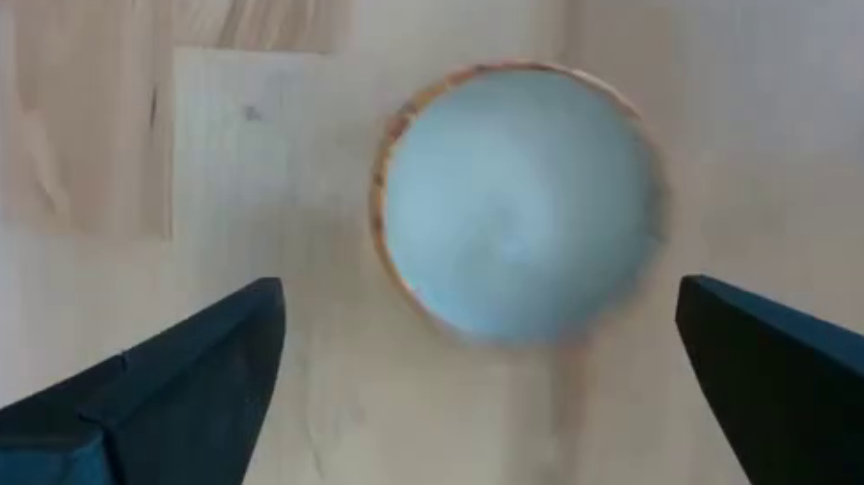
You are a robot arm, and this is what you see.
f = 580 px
vertical offset of the patterned candle bowl at column 521, row 194 from the tool axis in the end effector's frame (mm)? A rough figure will do.
Answer: 11 mm up
What's the camera depth reading for the patterned candle bowl at column 521, row 194 (mm)? A rough figure will do.
Answer: about 139 mm
How far do I need to slide sideways to line up with the patterned candle bowl at column 521, row 194 (mm)? A rough figure will do.
Answer: 9 mm right
